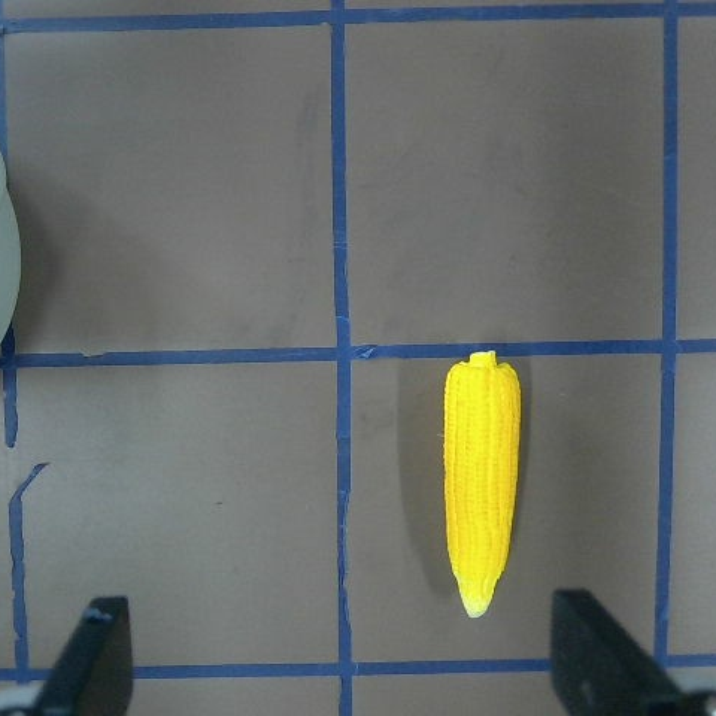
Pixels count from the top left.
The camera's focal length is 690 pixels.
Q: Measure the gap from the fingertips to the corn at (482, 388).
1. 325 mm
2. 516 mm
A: 1
